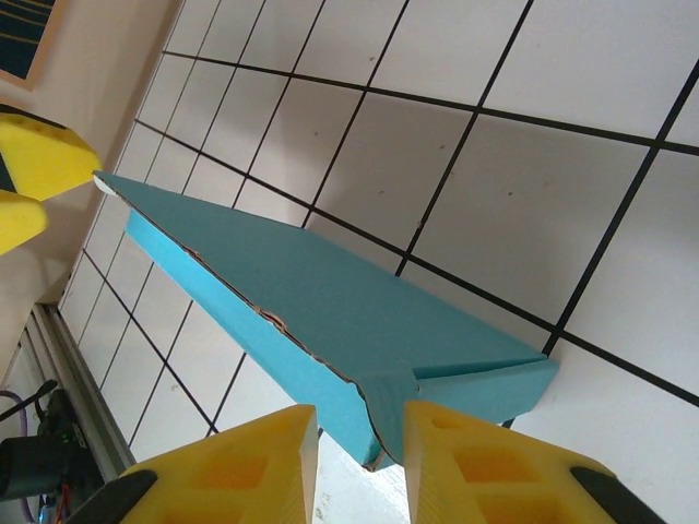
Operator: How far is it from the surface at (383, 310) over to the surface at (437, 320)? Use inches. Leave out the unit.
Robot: 1.3
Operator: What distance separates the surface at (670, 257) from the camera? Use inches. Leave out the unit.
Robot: 7.5
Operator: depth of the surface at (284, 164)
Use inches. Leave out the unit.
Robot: 14.6
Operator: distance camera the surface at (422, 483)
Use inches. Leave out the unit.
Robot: 2.7
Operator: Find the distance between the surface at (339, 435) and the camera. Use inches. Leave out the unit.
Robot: 4.6
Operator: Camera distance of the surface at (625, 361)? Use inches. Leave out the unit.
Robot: 7.6
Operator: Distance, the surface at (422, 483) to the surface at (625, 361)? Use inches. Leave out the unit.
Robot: 6.5
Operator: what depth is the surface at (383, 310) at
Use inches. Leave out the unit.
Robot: 7.0
